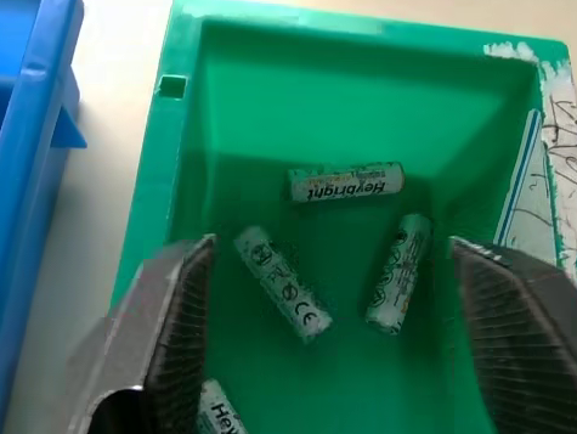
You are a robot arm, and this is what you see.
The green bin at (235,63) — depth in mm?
168

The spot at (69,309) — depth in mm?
192

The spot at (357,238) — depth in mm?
222

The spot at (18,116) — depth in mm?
135

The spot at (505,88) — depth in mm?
173

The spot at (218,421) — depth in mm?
171

